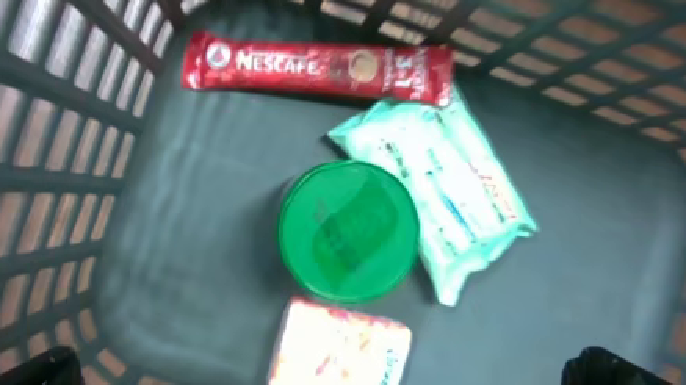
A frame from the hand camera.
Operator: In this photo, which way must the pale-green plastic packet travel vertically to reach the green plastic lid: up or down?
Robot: down
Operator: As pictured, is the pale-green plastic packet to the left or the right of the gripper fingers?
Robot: right
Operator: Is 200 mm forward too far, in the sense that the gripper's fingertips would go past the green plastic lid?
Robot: yes
